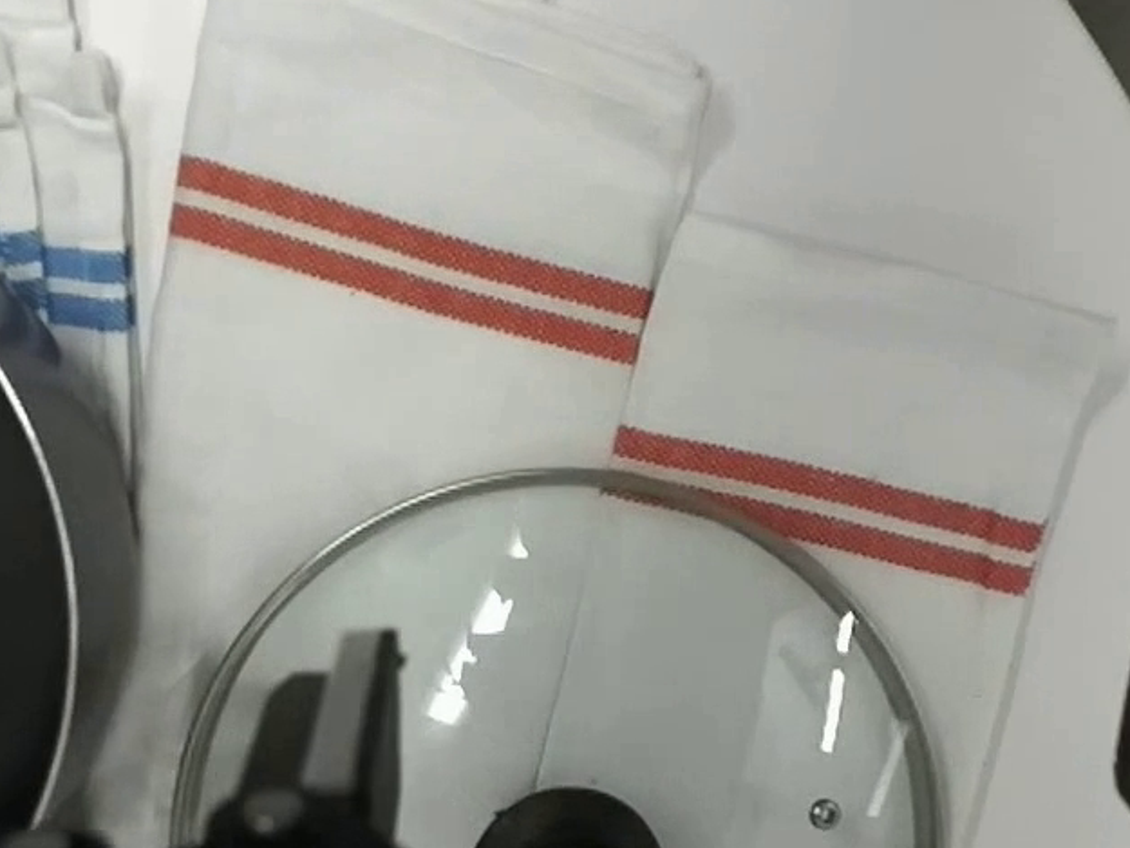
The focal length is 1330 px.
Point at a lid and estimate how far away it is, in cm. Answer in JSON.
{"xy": [644, 655], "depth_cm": 42.7}
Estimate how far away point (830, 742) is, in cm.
43.2
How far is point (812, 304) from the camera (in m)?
0.415
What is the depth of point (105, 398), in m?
0.412
